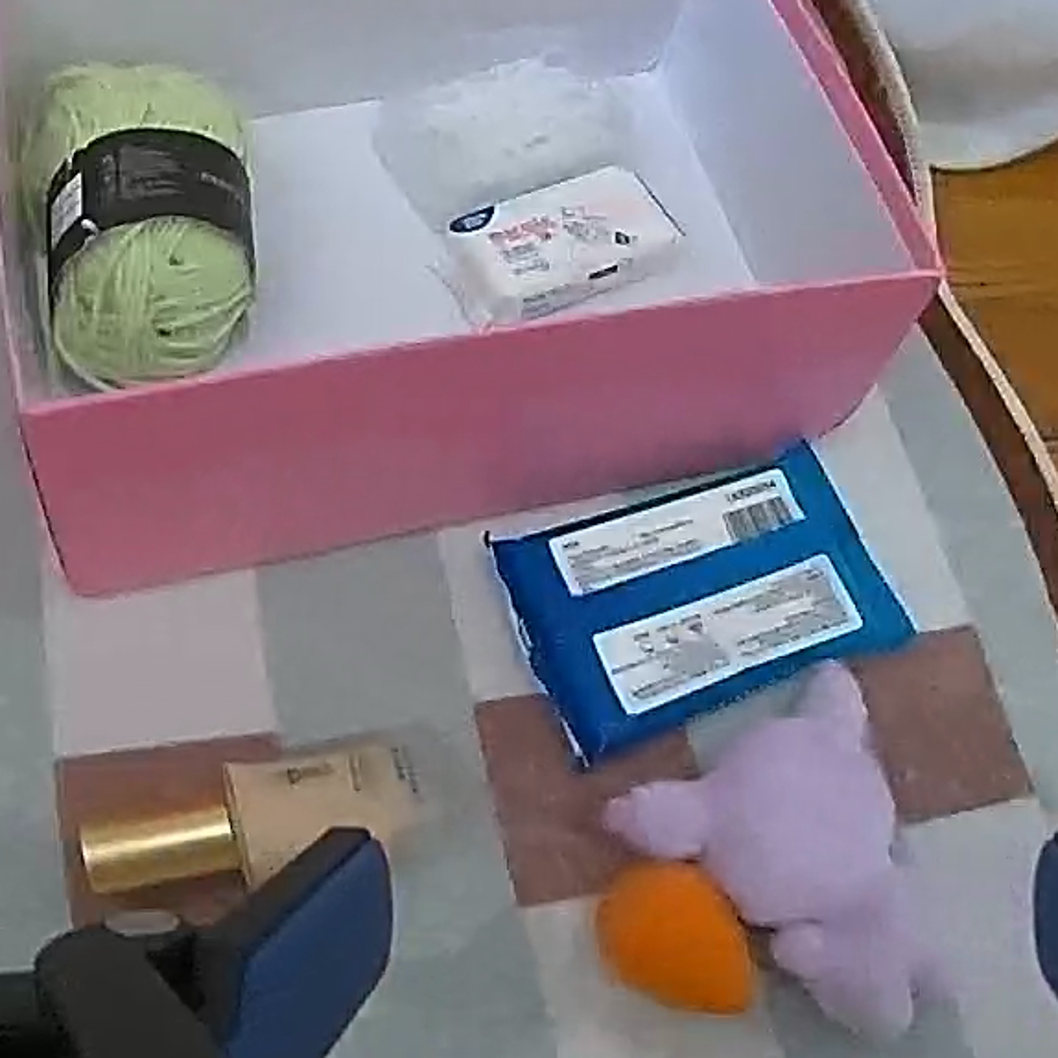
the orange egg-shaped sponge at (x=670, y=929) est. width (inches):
1.6
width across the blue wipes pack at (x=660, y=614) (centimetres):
7.1
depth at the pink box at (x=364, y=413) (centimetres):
36.2
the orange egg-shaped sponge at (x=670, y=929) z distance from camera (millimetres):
364
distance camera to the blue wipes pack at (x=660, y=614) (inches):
17.0
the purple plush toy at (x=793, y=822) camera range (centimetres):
37.8
